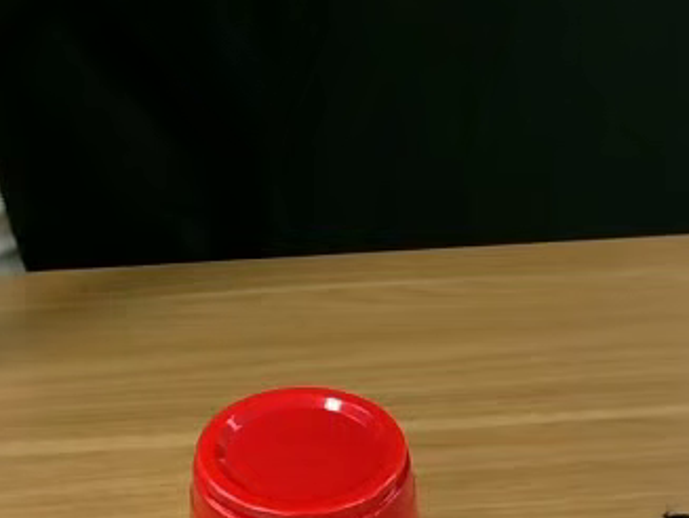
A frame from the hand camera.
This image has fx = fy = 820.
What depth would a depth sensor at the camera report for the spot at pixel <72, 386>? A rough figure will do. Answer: 48 centimeters
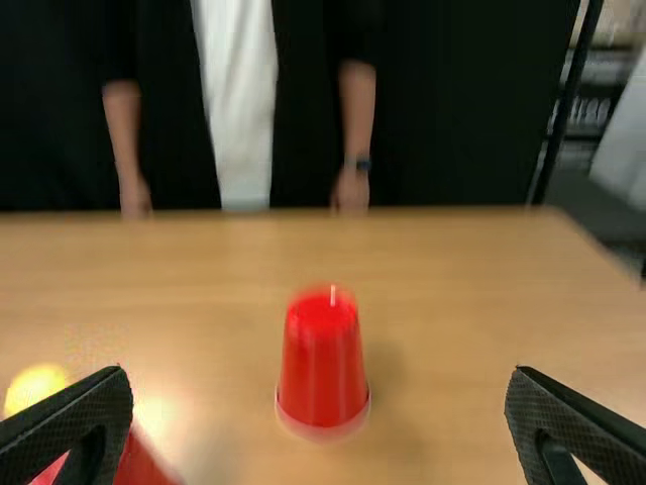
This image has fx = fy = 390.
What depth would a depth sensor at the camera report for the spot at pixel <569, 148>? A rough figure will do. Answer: 223 centimeters
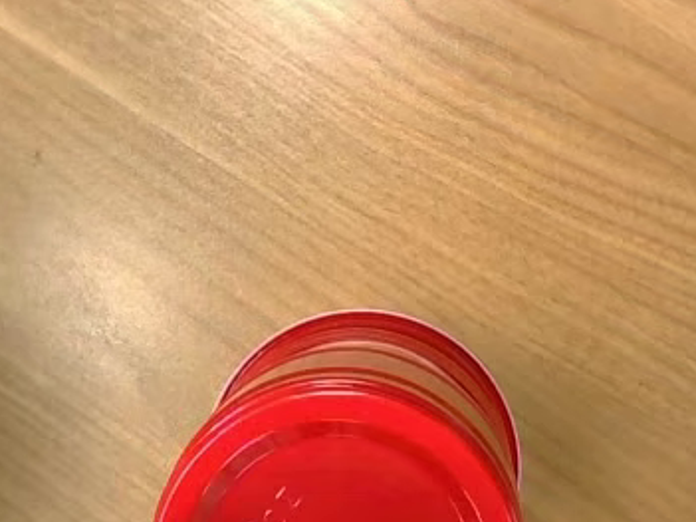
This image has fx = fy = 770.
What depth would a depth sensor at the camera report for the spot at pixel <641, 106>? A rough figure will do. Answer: 24 centimeters
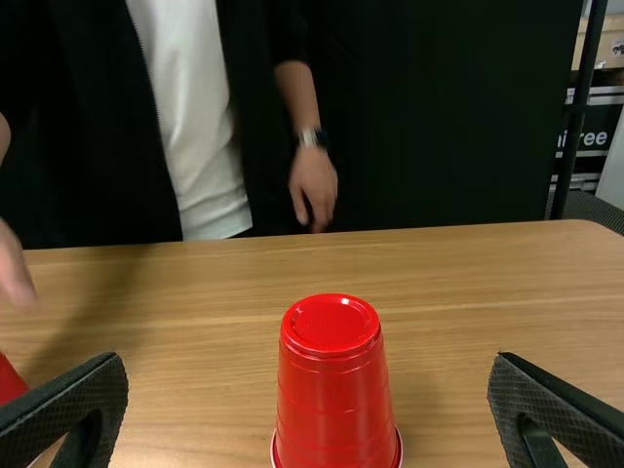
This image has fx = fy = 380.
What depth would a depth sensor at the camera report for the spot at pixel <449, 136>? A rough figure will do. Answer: 76 centimeters
